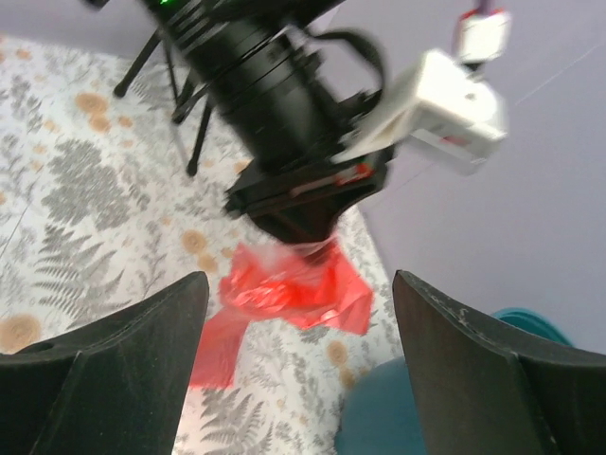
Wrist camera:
fingertip-to-red trash bag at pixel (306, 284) lateral offset ... Right 3 mm
fingers to the red trash bag forward along the approach axis ... 59 mm
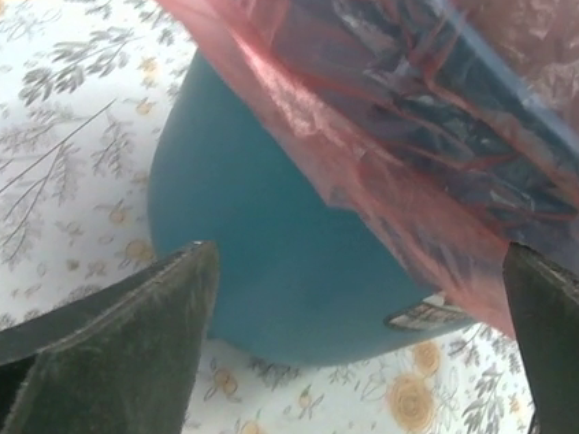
fingertip-to-bag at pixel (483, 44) lateral offset ... Right 27 mm
fingers to the bag forward along the approach axis ... 18 mm
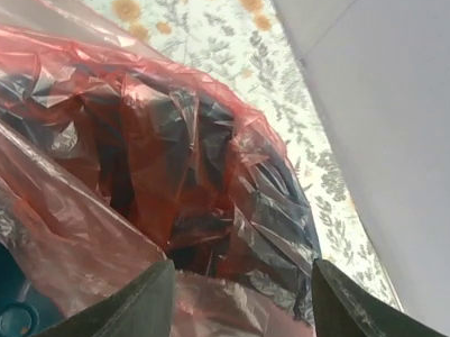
fingertip-to-red trash bag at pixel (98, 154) lateral offset ... Left 92 mm
fingers to the red trash bag forward along the approach axis ... 121 mm
